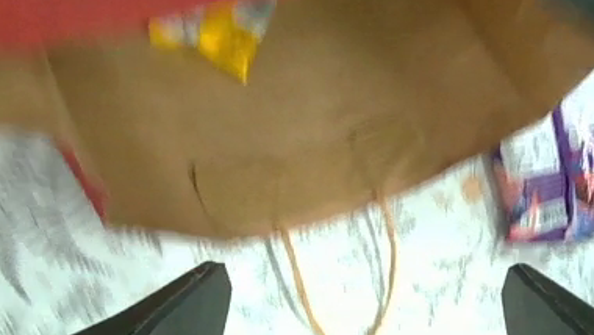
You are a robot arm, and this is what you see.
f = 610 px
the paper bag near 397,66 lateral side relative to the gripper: Right.
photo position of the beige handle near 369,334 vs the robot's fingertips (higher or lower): Lower.
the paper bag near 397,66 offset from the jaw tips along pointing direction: 272 mm.
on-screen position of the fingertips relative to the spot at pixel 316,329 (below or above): Above.
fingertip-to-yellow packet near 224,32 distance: 276 mm.
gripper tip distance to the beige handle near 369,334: 255 mm.
